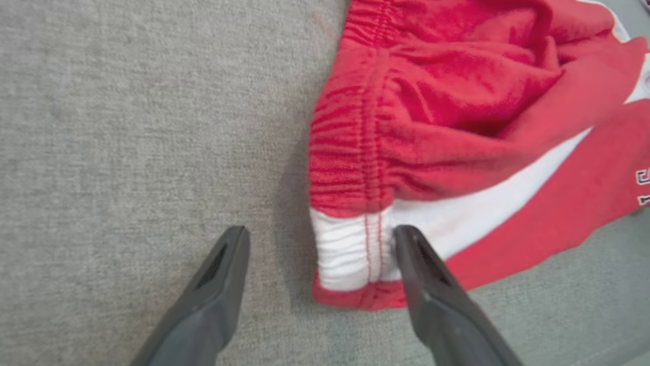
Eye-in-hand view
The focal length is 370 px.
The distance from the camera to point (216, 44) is 0.13 m.
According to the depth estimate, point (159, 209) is 0.11 m from the camera.
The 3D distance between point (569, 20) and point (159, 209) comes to 0.20 m.
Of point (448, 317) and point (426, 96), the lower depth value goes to point (448, 317).
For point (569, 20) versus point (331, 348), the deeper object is point (569, 20).
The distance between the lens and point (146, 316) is 0.10 m.
